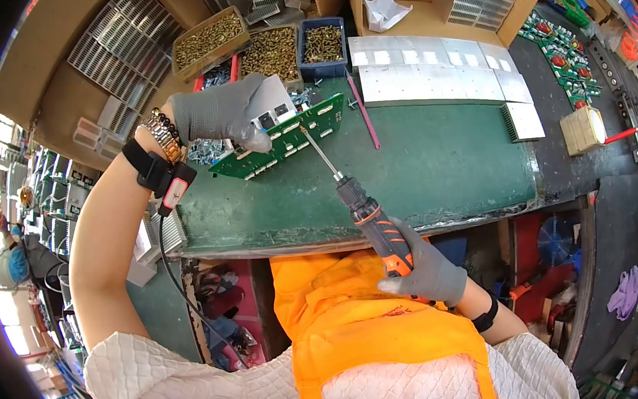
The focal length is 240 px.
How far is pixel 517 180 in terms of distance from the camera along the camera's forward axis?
1.174 ft

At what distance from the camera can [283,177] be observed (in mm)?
422

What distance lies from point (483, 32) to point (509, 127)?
284 millimetres

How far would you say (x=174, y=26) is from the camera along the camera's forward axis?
0.43 m

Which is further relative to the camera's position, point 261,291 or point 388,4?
point 261,291

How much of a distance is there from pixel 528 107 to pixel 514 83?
0.07 metres

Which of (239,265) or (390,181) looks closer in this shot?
(390,181)

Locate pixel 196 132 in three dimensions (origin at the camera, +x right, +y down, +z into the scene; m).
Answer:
(-0.136, -0.071, 0.227)

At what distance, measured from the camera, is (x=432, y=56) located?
383 millimetres

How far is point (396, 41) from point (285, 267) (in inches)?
21.76

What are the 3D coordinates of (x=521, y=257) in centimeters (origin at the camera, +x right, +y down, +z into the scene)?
(83.4, 26.1, 69.4)

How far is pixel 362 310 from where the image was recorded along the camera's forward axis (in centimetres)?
32.9

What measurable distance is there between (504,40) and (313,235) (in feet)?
2.25

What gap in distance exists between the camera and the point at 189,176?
0.26m

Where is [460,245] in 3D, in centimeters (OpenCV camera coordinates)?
(35.6, 12.2, 51.5)

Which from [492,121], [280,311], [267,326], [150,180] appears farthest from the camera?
[267,326]

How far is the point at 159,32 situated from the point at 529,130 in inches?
36.44

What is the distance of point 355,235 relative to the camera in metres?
0.39

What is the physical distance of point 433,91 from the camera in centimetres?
37.8

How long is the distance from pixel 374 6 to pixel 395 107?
12.05 inches

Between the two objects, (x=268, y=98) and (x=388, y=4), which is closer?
(x=268, y=98)

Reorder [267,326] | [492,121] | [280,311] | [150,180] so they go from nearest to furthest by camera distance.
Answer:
1. [150,180]
2. [492,121]
3. [280,311]
4. [267,326]

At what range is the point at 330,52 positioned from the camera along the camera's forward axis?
0.42 metres
